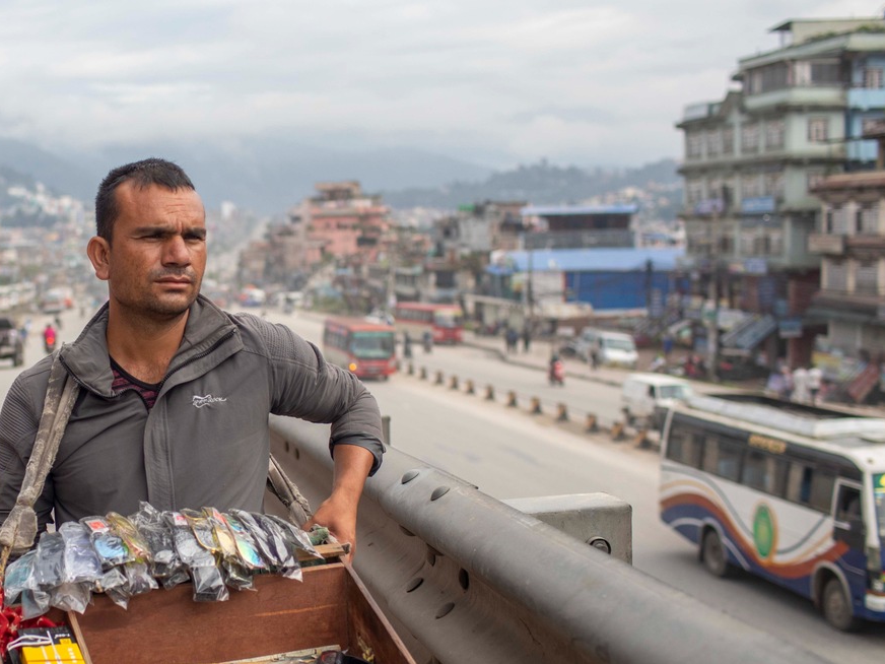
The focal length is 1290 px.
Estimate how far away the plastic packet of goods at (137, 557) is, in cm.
294.7
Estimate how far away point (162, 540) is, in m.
2.988
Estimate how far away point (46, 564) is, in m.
2.914
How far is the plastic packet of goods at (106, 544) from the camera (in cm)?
292.0
